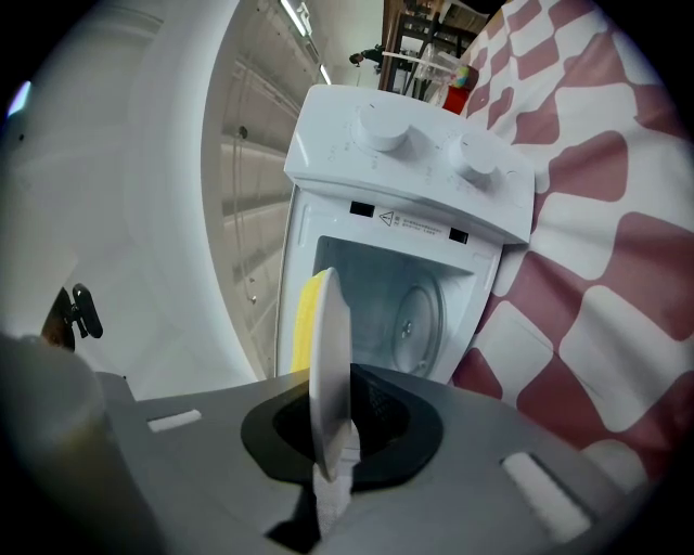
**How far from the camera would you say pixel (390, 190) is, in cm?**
11.8 cm

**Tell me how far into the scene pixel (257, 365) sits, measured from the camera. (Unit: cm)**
229.0 cm

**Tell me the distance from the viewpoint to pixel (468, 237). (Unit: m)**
0.149 m

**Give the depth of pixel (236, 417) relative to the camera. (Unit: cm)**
4.1 cm

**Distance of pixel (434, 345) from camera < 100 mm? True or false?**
False

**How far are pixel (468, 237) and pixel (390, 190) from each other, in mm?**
104 mm

